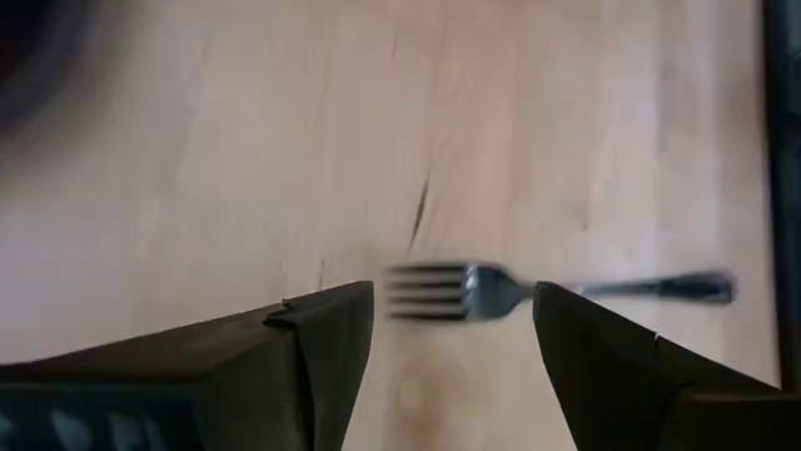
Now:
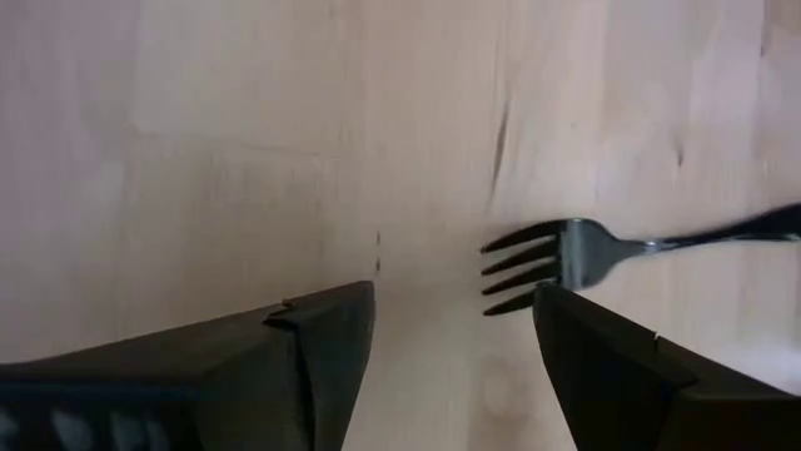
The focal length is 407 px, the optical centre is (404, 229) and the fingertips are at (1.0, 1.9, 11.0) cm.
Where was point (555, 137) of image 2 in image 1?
[467, 204]
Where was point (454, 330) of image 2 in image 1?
[381, 341]
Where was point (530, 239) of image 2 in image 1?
[442, 274]
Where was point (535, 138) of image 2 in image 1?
[450, 204]
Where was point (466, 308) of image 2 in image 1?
[388, 324]
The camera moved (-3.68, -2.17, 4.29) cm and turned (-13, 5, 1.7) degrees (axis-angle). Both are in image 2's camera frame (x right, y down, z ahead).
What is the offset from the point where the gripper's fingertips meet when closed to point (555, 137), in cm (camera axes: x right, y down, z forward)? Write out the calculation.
Match in image 1: (467, 204)
Lens distortion: small
With the camera's turn undone = (467, 204) rotated by (13, -5, -1.7) degrees = (431, 108)
Shift in x = 431 - 555 = -124 px
Pixels from centre = 431 - 404 = 27 px
Depth = (focal length × move right - pixels from centre × move ahead) / shift = (407 × (-3.68) - 27 × 4.29) / (-124) = (-1497.76 - 115.83) / (-124) = -1613.59 / (-124) = 13.0 cm
Right of the camera = (x - centre x) × depth / focal length = (555 - 404) × 13.0 / 407 = 4.8 cm
Down from the camera = (y - centre y) × depth / focal length = (137 - 229) × 13.0 / 407 = -2.9 cm
From the fingertips = (right, down, depth) - fingertips = (4.8, -2.9, 13.0) - (1.0, 1.9, 11.0) = (3.8, -4.8, 2.0) cm
Would the fingertips close on that exact spot? no
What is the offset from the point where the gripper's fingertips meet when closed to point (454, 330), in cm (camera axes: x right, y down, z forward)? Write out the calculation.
Match in image 1: (381, 341)
Lens distortion: small
With the camera's turn undone = (381, 341) rotated by (13, -5, -1.7) degrees = (348, 248)
Shift in x = 348 - 454 = -106 px
Pixels from centre = 348 - 404 = -56 px
Depth = (focal length × move right - pixels from centre × move ahead) / shift = (407 × (-3.68) - (-56) × 4.29) / (-106) = (-1497.76 - (-240.24)) / (-106) = -1257.52 / (-106) = 11.9 cm
Right of the camera = (x - centre x) × depth / focal length = (454 - 404) × 11.9 / 407 = 1.5 cm
Down from the camera = (y - centre y) × depth / focal length = (330 - 229) × 11.9 / 407 = 3.0 cm
From the fingertips = (right, down, depth) - fingertips = (1.5, 3.0, 11.9) - (1.0, 1.9, 11.0) = (0.5, 1.1, 0.9) cm
Would the fingertips close on that exact spot? maybe
